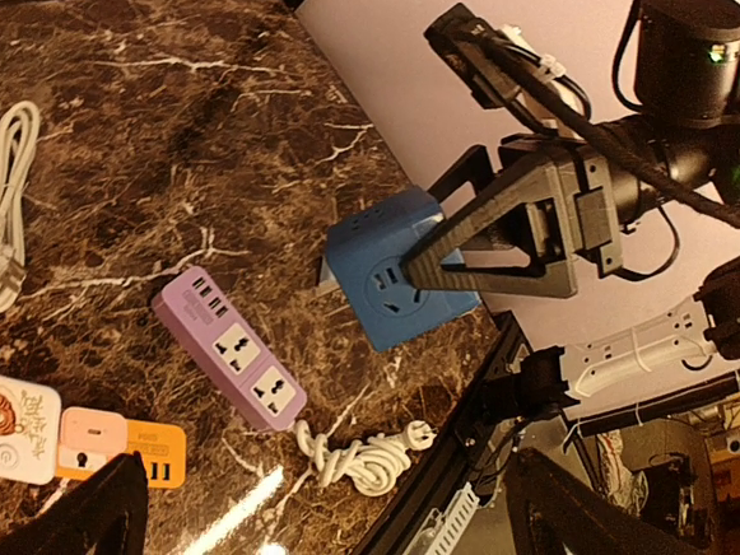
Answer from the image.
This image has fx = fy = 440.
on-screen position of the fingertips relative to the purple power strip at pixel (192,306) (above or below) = below
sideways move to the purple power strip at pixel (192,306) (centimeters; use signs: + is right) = -11.0
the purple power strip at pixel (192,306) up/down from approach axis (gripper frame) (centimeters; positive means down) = 9.6
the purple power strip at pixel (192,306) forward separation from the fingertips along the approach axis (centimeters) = 23.7
